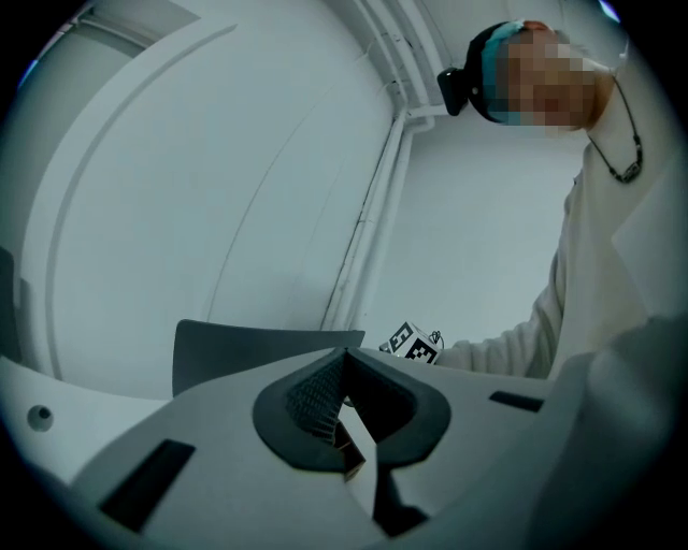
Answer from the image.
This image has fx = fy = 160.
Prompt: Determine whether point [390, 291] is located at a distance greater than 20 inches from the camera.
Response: Yes

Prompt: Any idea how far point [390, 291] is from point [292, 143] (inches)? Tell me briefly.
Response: Close to 37.8 inches.

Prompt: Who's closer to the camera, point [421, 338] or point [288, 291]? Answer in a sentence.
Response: Point [421, 338] is closest.

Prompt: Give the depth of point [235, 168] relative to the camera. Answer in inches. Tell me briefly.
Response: About 14.2 inches from the camera.

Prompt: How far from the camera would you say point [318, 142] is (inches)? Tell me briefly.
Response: 22.1 inches or so.

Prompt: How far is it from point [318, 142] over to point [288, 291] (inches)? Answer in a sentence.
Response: My estimate is 24.5 inches.

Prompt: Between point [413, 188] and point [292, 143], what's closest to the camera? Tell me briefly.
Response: Going with point [292, 143].

